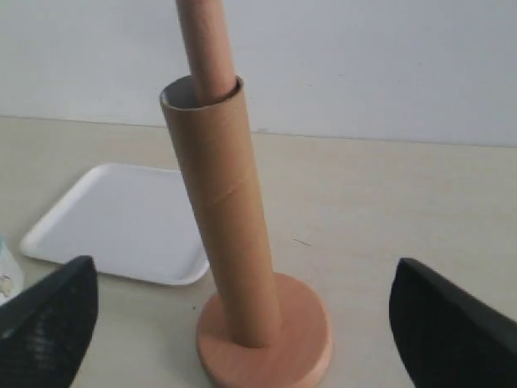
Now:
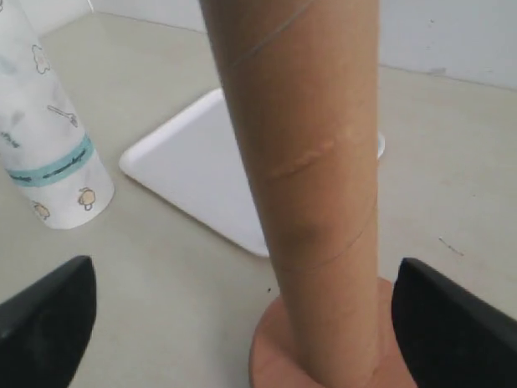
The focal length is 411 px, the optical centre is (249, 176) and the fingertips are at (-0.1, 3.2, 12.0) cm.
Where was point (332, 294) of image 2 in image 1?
[252, 269]
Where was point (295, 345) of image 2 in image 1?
[229, 327]
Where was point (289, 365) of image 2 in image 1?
[229, 345]
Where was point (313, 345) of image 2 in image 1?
[245, 313]
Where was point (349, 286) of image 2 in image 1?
[259, 262]
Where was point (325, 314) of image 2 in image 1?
[249, 285]
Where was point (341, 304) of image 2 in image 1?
[257, 275]
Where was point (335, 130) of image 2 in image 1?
[242, 173]
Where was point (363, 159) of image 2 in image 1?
[255, 186]
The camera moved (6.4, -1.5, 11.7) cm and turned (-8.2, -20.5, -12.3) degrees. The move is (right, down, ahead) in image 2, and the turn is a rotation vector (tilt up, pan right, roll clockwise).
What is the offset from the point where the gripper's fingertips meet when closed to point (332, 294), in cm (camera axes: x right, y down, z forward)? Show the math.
Same point in image 1: (252, 269)
Lens distortion: small
Without the rotation = (252, 269) rotated by (8.2, 20.5, 12.3) degrees = (388, 227)
Parallax in y = 227 - 294 = -67 px
Pixels from centre = 227 - 176 = 51 px
Depth = (focal length * move down - pixels from centre * move ahead) / parallax = (411 * (-1.5) - 51 * 11.7) / (-67) = (-616.5 - 596.7) / (-67) = -1213.2 / (-67) = 18.1 cm
Right of the camera = (x - centre x) * depth / focal length = (332 - 249) * 18.1 / 411 = 3.7 cm
Down from the camera = (y - centre y) * depth / focal length = (294 - 176) * 18.1 / 411 = 5.2 cm
From the fingertips = (right, down, depth) - fingertips = (3.7, 5.2, 18.1) - (-0.1, 3.2, 12.0) = (3.8, 2.0, 6.1) cm
If I closed now, would that point be between the fingertips? no
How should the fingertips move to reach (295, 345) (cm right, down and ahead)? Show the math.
Same point in image 1: (229, 327)
Lens distortion: small
Without the rotation = (229, 327) rotated by (8.2, 20.5, 12.3) degrees = (351, 275)
Parallax in y = 275 - 345 = -70 px
Pixels from centre = 275 - 176 = 99 px
Depth = (focal length * move down - pixels from centre * move ahead) / parallax = (411 * (-1.5) - 99 * 11.7) / (-70) = (-616.5 - 1158.3) / (-70) = -1774.8 / (-70) = 25.4 cm
Right of the camera = (x - centre x) * depth / focal length = (295 - 249) * 25.4 / 411 = 2.8 cm
Down from the camera = (y - centre y) * depth / focal length = (345 - 176) * 25.4 / 411 = 10.4 cm
From the fingertips = (right, down, depth) - fingertips = (2.8, 10.4, 25.4) - (-0.1, 3.2, 12.0) = (2.9, 7.2, 13.4) cm
If I closed now, would that point be between the fingertips? no
